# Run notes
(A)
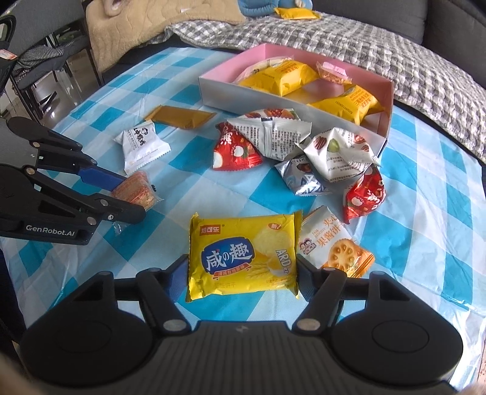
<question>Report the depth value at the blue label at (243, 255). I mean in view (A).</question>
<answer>Approximately 0.128 m.</answer>
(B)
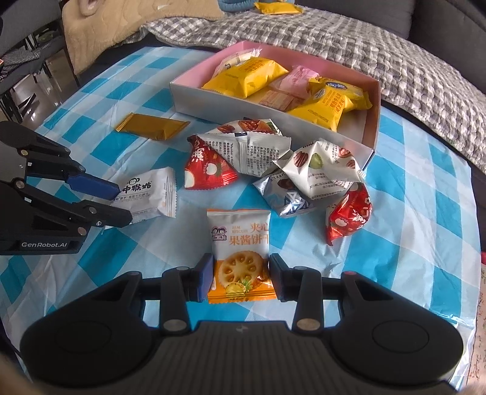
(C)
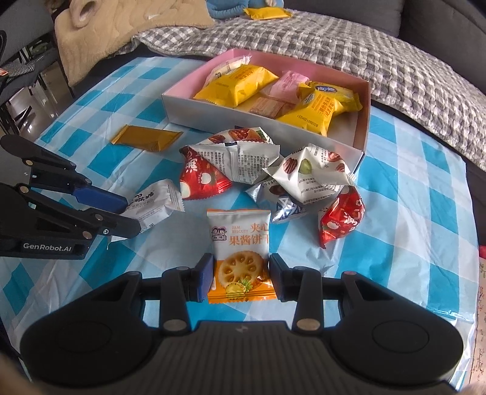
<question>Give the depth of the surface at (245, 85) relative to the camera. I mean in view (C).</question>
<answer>0.275 m.</answer>
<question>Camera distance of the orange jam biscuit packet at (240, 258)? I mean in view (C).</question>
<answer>About 0.143 m from the camera.</answer>
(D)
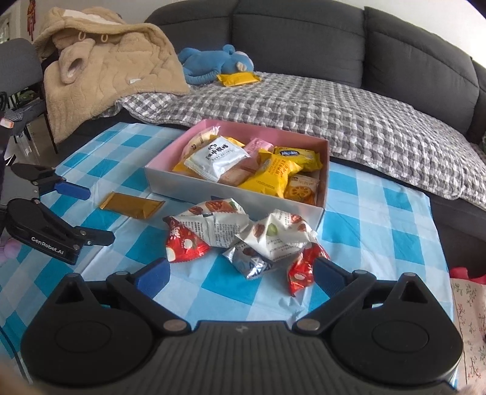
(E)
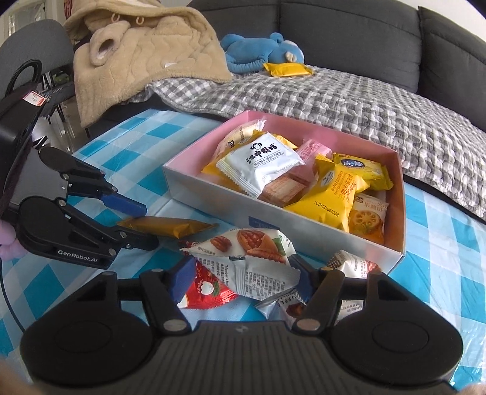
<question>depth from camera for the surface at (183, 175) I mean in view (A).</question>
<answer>0.236 m or so.</answer>
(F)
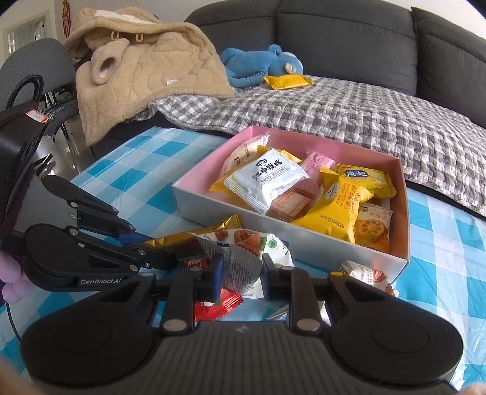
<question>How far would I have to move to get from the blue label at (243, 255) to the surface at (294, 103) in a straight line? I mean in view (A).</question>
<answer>Approximately 0.181 m.</answer>
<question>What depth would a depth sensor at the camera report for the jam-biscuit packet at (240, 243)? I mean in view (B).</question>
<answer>It's roughly 0.148 m from the lens.</answer>
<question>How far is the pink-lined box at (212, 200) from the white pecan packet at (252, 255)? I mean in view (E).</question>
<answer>I get 0.099 m.</answer>
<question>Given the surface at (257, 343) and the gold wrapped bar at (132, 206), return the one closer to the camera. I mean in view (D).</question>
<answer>The surface at (257, 343) is nearer.</answer>
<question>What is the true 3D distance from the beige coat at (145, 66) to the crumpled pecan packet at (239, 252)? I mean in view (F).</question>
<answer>I'd say 0.764 m.</answer>
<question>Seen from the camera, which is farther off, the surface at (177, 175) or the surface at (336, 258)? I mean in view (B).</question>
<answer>The more distant is the surface at (177, 175).</answer>
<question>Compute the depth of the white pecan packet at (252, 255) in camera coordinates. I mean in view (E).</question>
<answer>Depth: 0.139 m.</answer>
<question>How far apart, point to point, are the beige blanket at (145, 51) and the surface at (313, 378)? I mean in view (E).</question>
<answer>0.828 m or so.</answer>
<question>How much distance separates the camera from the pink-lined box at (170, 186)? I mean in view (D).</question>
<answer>It's about 0.307 m away.</answer>
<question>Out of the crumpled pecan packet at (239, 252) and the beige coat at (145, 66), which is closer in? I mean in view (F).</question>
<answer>The crumpled pecan packet.</answer>
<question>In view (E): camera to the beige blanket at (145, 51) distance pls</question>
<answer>That's 0.568 m.</answer>
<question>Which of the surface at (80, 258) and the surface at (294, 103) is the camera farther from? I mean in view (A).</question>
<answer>Farther: the surface at (294, 103)</answer>
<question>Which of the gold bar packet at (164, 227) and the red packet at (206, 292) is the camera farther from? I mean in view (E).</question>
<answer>the gold bar packet</answer>
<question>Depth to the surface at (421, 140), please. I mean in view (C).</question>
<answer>Depth: 0.276 m.</answer>
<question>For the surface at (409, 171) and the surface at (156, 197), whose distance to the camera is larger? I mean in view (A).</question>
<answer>The surface at (409, 171) is the more distant one.</answer>
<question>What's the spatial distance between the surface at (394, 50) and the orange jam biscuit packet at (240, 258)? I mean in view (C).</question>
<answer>Estimated: 0.589 m.</answer>
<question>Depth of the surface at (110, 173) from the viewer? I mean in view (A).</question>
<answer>About 0.179 m from the camera.</answer>
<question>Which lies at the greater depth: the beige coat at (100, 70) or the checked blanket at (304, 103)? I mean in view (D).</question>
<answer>The farther one is the beige coat.</answer>
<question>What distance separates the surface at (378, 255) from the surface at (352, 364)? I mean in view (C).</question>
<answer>Estimated: 0.178 m.</answer>
